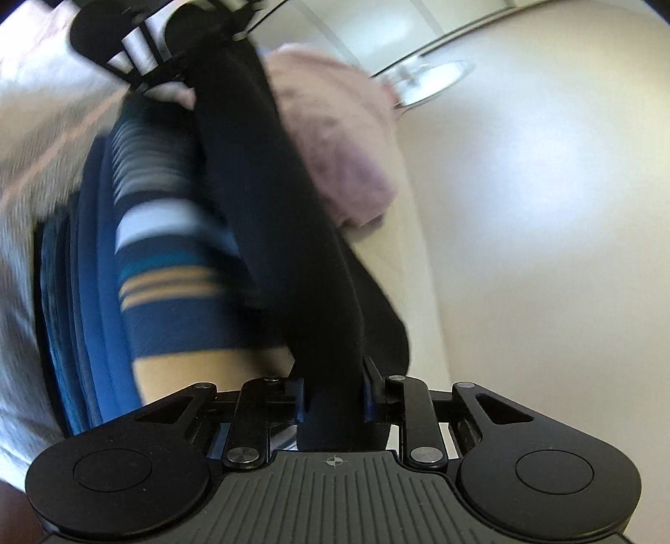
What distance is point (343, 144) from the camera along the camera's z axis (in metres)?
0.567

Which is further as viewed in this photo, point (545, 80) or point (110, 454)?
point (545, 80)

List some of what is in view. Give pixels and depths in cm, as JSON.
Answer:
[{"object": "crumpled pink garment", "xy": [344, 159], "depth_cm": 57.3}, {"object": "round lamp", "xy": [436, 80], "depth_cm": 130.0}]

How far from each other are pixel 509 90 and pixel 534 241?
758mm

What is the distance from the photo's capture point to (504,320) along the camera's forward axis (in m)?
0.595

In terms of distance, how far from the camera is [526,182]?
2.326 feet

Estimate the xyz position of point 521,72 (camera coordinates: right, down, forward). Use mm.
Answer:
(765, -926, 905)

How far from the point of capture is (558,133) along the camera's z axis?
68.8 centimetres

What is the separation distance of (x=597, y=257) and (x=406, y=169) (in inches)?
29.23

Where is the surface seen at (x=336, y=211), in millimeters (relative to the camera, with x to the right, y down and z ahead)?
(-5, -165, 624)

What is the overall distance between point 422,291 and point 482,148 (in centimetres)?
60.3

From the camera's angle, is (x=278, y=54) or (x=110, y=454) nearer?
(x=110, y=454)

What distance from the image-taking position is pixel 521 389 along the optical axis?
50.5 cm

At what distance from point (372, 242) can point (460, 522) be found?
621 mm

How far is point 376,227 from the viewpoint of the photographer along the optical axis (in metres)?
0.658

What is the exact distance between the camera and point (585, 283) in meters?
0.503

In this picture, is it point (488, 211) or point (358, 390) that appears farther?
point (488, 211)

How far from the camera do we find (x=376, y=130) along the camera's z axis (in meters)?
0.668
